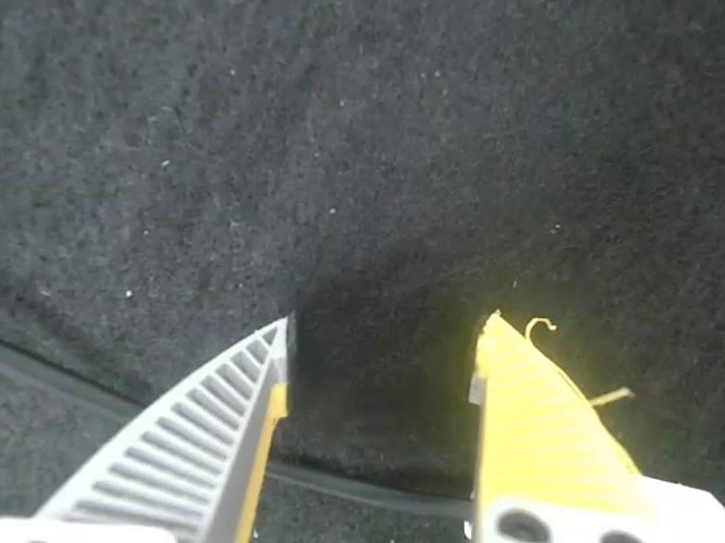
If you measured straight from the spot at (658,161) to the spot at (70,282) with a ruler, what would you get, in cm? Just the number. 12.0
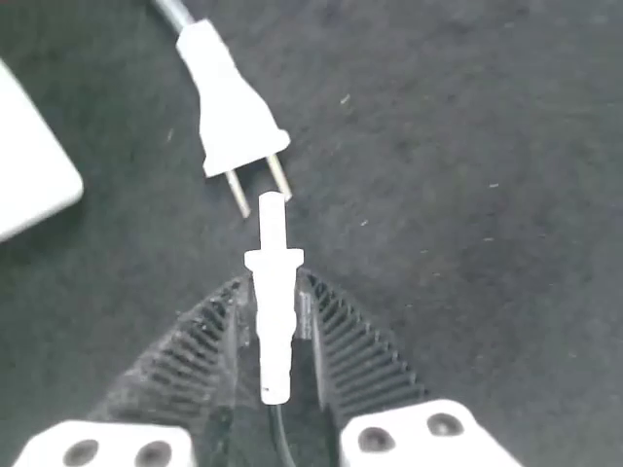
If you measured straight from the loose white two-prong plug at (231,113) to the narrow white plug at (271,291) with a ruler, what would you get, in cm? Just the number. 5.0
